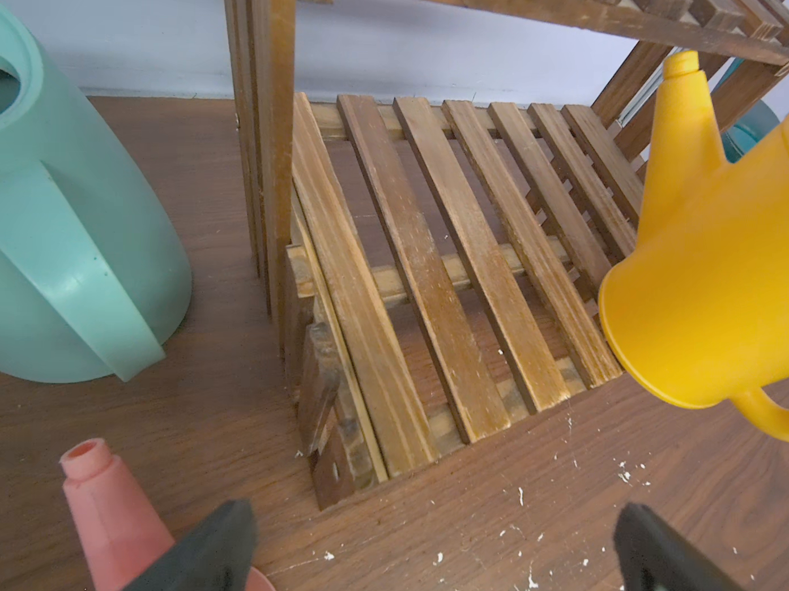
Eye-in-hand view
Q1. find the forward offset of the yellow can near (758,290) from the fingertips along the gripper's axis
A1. Close to 3.0 in.

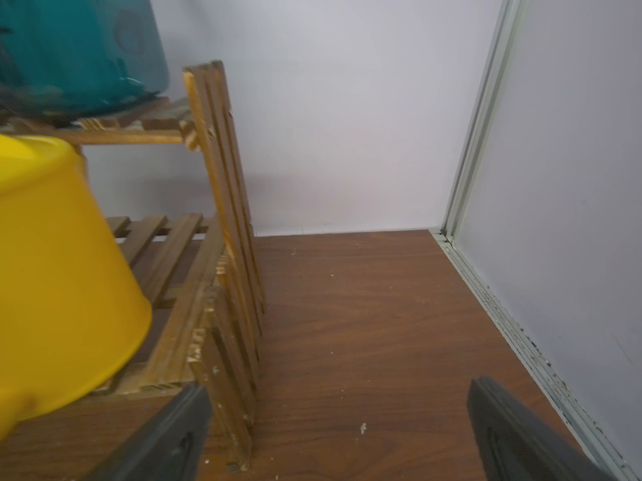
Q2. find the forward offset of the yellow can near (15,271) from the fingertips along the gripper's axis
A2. Close to 1.4 in.

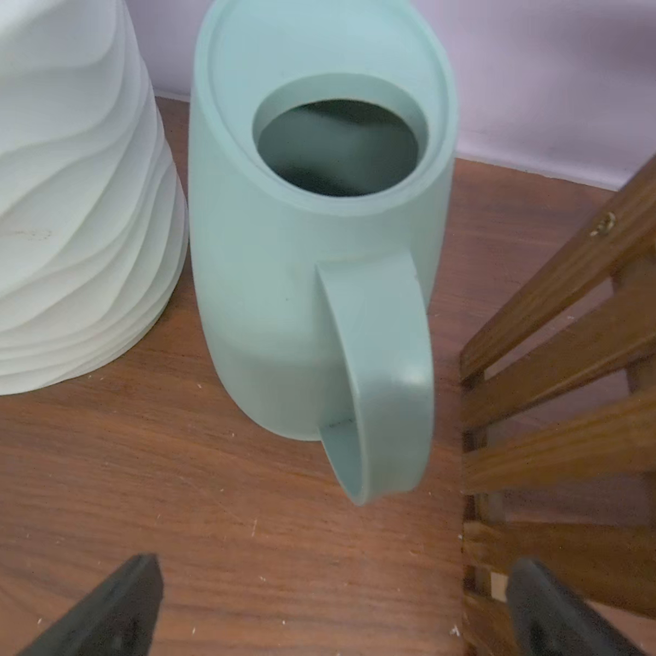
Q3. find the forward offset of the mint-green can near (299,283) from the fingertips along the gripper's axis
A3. Close to 2.3 in.

